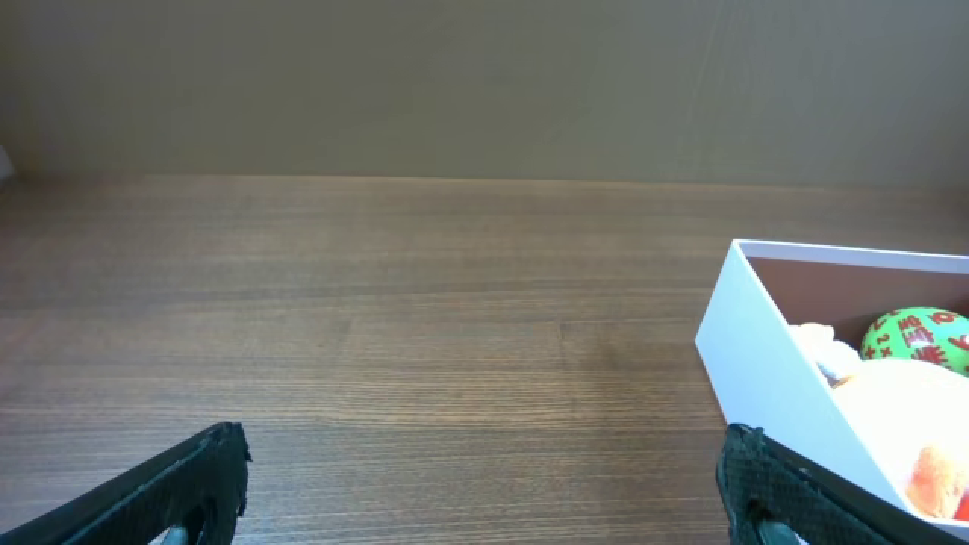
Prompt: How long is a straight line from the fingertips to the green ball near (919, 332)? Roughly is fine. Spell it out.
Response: Thirteen inches

